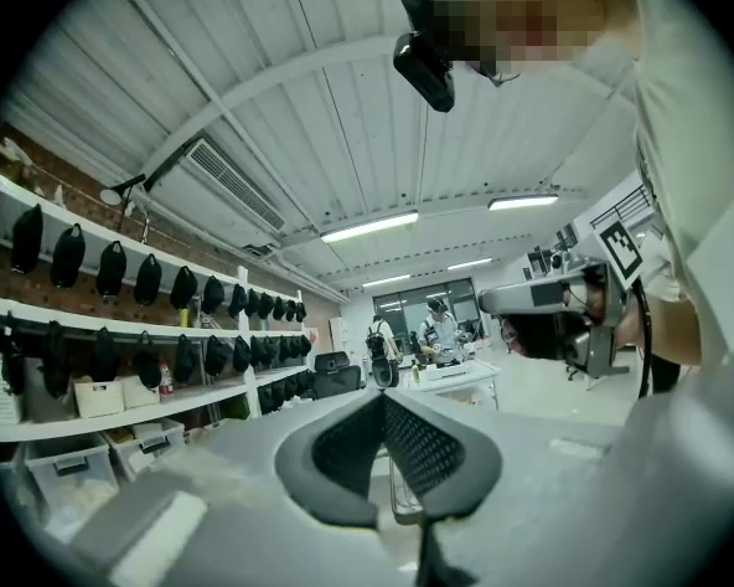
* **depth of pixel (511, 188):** 200.9 cm
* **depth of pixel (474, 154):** 152.6 cm
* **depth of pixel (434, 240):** 338.1 cm
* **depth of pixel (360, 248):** 335.5 cm
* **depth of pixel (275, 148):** 126.7 cm
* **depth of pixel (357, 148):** 143.0 cm
